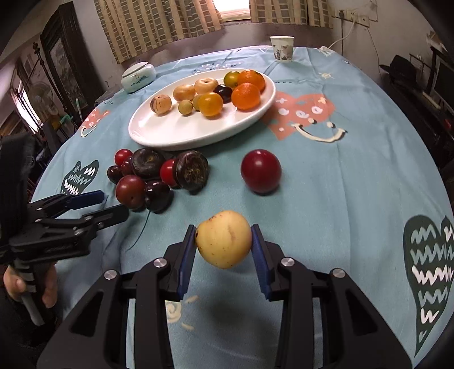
The pale yellow fruit at [223, 239] measures 3.6cm across.
The distance from the camera to the pale yellow fruit at [223, 239] comes out to 9.7cm.
